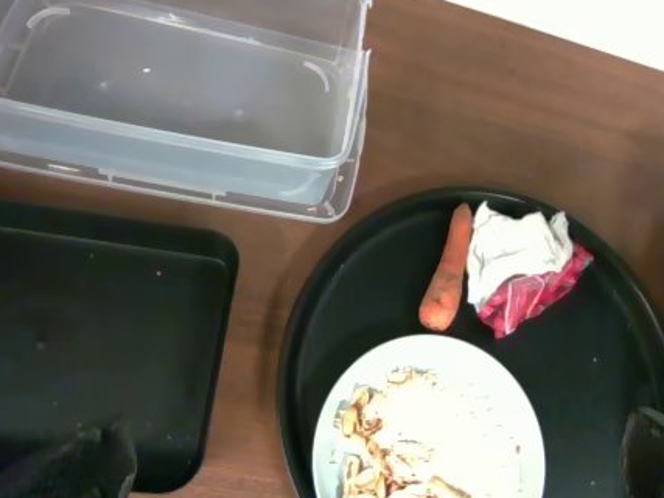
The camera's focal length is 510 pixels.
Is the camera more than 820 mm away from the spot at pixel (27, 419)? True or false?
false
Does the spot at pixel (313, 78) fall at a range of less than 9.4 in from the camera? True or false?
false
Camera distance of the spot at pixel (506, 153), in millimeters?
~517 mm
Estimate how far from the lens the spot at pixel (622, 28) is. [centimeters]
~55.3 cm
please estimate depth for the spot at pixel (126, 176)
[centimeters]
~44.3 cm
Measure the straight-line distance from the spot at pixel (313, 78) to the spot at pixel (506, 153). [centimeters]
~21.3 cm
